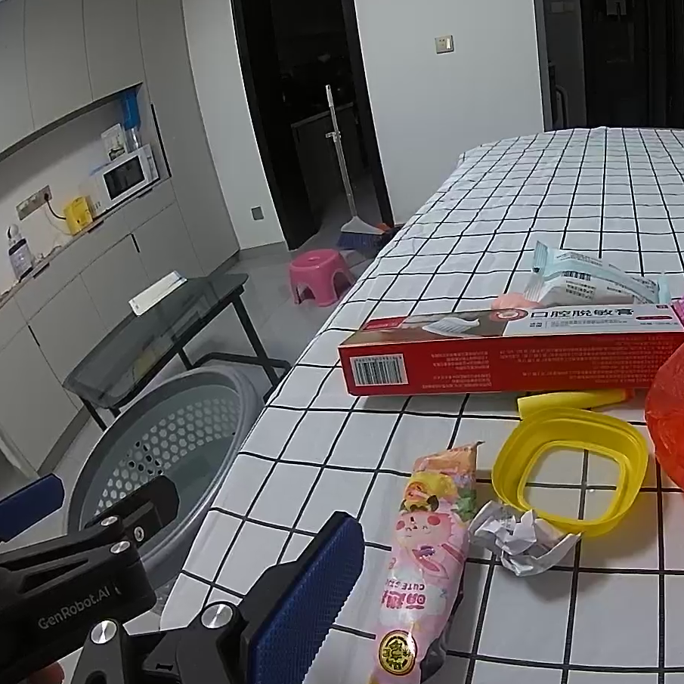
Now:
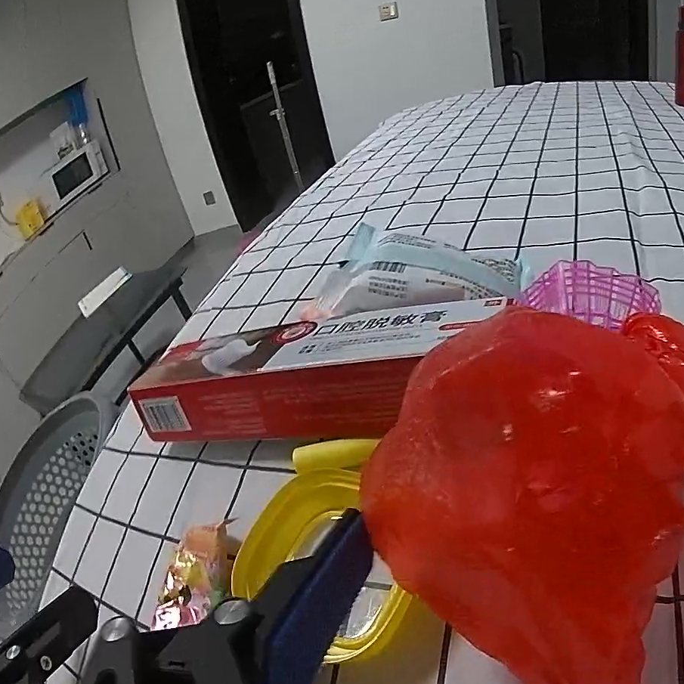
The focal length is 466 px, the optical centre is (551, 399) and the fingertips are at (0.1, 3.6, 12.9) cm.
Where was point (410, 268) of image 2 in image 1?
[594, 278]
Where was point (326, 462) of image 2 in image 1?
[560, 405]
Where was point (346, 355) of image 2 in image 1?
[578, 329]
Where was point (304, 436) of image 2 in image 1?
[525, 389]
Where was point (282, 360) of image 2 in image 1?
[519, 330]
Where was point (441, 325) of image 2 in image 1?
[636, 316]
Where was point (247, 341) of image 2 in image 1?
[463, 318]
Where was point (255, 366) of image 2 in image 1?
[494, 332]
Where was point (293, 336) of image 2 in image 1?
[511, 317]
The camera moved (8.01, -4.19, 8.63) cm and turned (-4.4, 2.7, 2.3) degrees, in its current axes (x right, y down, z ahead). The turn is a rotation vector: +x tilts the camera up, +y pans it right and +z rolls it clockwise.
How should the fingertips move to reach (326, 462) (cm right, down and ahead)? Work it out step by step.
Match in image 1: (560, 405)
Lens distortion: too large to triangulate
Depth ≈ 17.8 cm
Right of the camera ≈ -9.4 cm
Down from the camera ≈ 2.6 cm
From the fingertips = (right, down, depth) - fingertips = (-9.4, 2.6, 17.8) - (0.1, 3.6, 12.9) = (-9.5, -1.0, 4.9) cm
Would closing now pinch that exact spot? no
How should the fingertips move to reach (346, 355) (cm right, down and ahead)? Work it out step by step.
Match in image 1: (578, 329)
Lens distortion: noticeable, but triangulation still works here
Corrected for the turn = (578, 329) rotated by (4.4, -2.7, -2.3) degrees = (553, 291)
Shift in x = 553 - 346 = 207 px
Pixels from centre = 553 - 551 = 2 px
Depth = (focal length × move right - pixels from centre × move ahead) / shift = (466 × 8.01 - 2 × 8.63) / 207 = (3732.66 - 17.26) / 207 = 3715.4 / 207 = 17.9 cm
Right of the camera ≈ -8.5 cm
Down from the camera ≈ -1.8 cm
From the fingertips = (right, down, depth) - fingertips = (-8.5, -1.8, 17.9) - (0.1, 3.6, 12.9) = (-8.6, -5.4, 5.0) cm
Would closing now pinch that exact spot? no
